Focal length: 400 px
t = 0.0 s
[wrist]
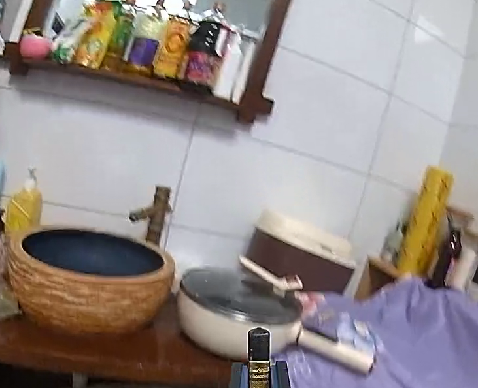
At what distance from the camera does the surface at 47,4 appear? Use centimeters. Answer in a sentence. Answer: It's roughly 94.1 cm from the lens.
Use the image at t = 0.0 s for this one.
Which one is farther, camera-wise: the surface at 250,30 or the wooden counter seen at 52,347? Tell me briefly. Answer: The surface at 250,30.
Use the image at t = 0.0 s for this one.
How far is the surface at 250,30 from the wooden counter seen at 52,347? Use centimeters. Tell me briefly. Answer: Straight line: 98.0 cm.
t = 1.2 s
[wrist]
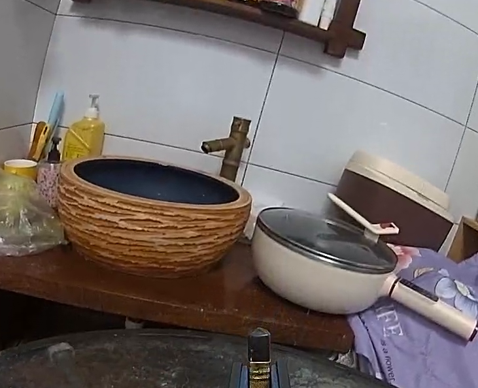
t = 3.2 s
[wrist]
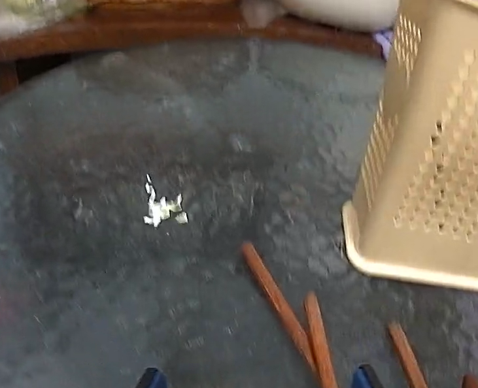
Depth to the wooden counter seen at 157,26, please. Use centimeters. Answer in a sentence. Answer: It's 61.8 cm away.
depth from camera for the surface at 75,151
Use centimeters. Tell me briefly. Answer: Looks like 29.5 cm.
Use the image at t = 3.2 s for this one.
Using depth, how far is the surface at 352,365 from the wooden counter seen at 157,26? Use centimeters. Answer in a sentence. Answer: They're about 60.7 cm apart.
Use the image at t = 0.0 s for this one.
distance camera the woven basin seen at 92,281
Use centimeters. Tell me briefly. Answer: Close to 68.7 cm.
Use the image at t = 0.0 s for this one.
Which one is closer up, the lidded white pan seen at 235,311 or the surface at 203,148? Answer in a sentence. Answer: It looks like the lidded white pan seen at 235,311 is nearer.
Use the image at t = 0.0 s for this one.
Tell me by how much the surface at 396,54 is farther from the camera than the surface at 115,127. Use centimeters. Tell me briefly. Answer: Just about 19.2 cm.
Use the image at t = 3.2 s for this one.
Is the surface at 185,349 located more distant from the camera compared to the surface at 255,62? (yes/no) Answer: No.
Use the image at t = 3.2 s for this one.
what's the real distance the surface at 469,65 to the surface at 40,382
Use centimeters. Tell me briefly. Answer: Roughly 22.5 cm.
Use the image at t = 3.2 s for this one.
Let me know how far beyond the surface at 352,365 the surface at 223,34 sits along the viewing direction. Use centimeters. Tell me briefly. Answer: Something like 47.7 cm.
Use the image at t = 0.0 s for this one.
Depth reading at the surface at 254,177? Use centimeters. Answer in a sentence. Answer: The surface at 254,177 sits about 120.5 cm away.
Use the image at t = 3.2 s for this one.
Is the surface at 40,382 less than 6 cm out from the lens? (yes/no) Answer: No.
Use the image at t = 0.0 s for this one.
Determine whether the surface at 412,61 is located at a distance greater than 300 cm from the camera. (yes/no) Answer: No.
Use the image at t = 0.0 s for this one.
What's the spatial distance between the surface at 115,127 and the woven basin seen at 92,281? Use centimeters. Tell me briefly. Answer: Close to 52.4 cm.
